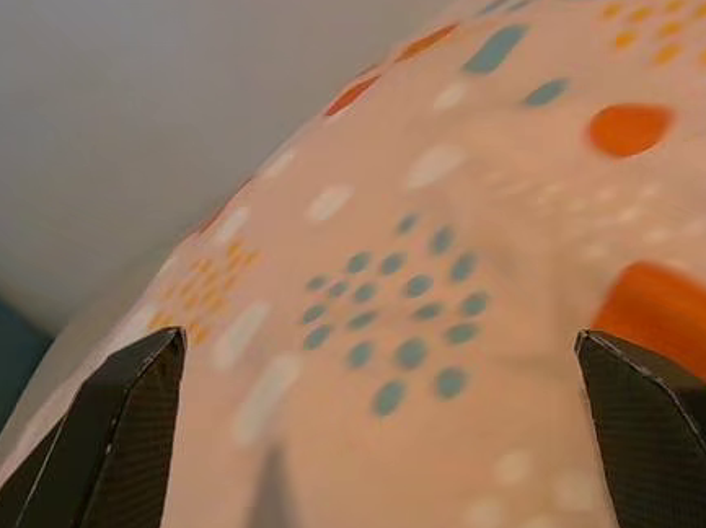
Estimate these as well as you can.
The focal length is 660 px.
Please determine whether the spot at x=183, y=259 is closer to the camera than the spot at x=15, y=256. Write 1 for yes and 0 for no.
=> 1
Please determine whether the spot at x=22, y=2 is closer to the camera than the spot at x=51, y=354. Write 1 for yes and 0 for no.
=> 1
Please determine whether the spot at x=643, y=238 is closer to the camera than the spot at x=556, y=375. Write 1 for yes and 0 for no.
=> 0
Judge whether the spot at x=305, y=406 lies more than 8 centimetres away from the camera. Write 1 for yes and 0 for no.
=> 1
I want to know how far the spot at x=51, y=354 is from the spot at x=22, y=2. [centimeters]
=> roughly 48.9 centimetres
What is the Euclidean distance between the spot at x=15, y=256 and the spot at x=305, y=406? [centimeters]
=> roughly 88.4 centimetres
